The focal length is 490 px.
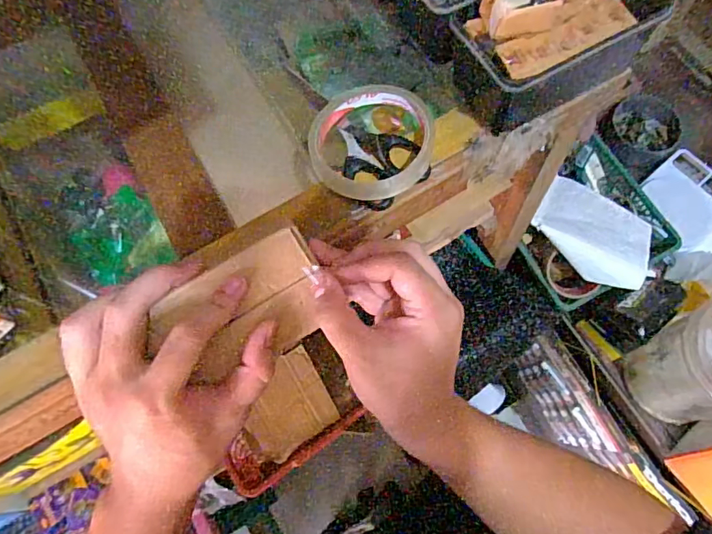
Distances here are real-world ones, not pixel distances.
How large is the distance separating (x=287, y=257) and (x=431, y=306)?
86mm

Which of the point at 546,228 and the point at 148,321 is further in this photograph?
the point at 546,228

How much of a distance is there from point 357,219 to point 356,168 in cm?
3.8

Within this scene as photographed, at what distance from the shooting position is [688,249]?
30.90 inches

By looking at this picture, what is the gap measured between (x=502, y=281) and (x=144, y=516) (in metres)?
0.58

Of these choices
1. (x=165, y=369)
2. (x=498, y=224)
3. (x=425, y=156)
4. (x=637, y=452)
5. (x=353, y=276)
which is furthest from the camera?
(x=637, y=452)

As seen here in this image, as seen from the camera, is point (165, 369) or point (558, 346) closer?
point (165, 369)

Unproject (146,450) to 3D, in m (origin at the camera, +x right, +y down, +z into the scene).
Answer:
(-0.105, 0.093, 0.259)

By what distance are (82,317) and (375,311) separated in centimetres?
15.3

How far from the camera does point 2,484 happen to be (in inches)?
19.97

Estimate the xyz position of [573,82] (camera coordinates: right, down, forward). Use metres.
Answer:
(0.159, -0.134, 0.339)

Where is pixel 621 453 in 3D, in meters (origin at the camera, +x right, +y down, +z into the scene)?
(0.458, 0.320, 0.797)

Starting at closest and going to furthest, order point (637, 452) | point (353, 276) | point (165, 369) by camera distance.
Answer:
1. point (165, 369)
2. point (353, 276)
3. point (637, 452)

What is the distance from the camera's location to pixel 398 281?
0.27 meters

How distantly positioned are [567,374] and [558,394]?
89 millimetres

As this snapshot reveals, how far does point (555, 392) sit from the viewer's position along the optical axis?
92.6 cm

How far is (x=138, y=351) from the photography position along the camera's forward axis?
10.11 inches

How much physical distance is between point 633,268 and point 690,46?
1032 mm

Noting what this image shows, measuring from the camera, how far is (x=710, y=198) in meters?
0.79

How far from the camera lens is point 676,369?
2.151 ft

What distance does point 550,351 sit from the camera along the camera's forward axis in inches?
34.31

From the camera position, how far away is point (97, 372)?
25.4cm

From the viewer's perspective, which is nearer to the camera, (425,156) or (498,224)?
(425,156)
